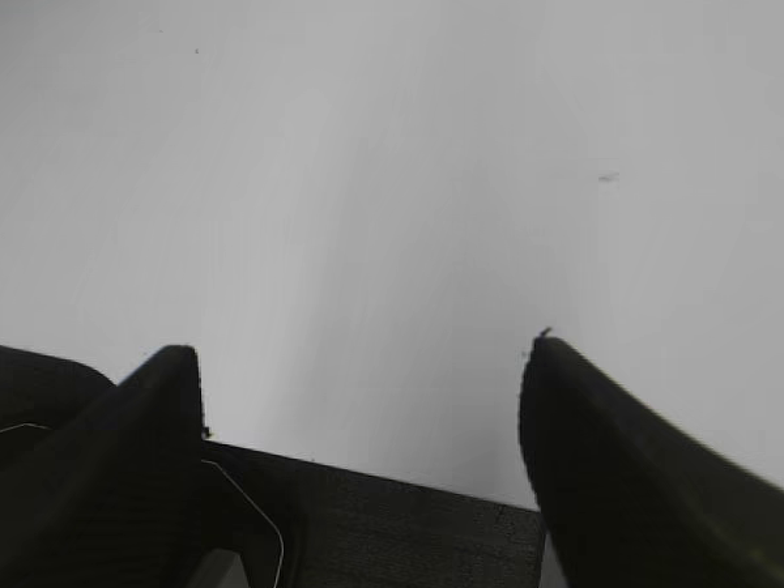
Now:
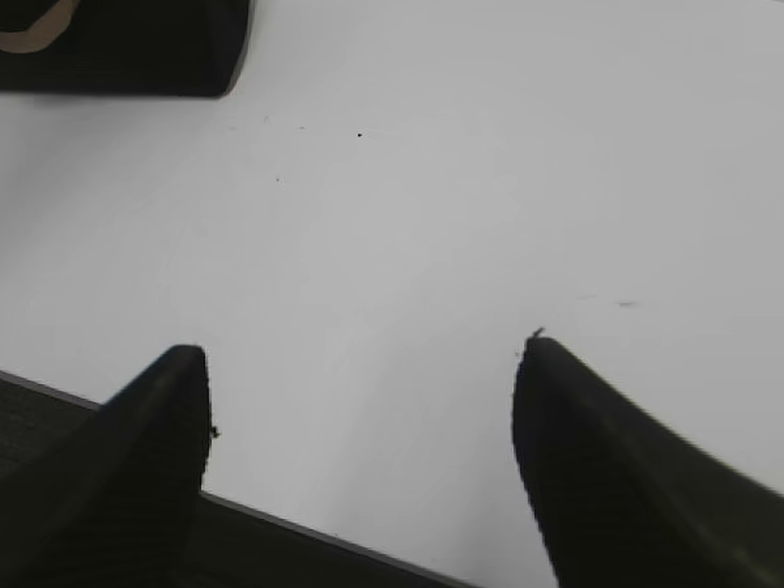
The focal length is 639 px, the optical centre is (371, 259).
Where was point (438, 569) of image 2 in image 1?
[411, 478]
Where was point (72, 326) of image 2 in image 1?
out of view
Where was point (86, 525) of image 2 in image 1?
on the gripper
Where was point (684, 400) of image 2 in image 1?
[658, 283]
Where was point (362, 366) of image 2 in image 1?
[322, 280]
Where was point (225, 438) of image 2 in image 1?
hidden
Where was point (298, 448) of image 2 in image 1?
[264, 376]
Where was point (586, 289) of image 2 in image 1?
[563, 161]
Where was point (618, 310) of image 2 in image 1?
[598, 184]
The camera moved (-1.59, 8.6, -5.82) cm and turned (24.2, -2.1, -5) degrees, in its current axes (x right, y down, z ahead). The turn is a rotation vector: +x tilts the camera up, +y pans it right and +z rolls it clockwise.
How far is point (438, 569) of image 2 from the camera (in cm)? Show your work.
Same point in image 1: (411, 478)
Lens distortion: small
Without the rotation = (411, 478) rotated by (-24.2, 2.1, 5) degrees = (411, 864)
Shift in y = 864 - 569 = 295 px
Pixels from centre = 864 - 259 = 605 px
Depth = (focal length * move down - pixels from centre * move ahead) / shift = (639 * 8.6 - 605 * (-5.82)) / 295 = (5495.4 - (-3521.1)) / 295 = 9016.5 / 295 = 30.6 cm
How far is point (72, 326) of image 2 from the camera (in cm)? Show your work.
Same point in image 1: out of view, so can't triangulate
Depth by eye ≈ 37.5 cm
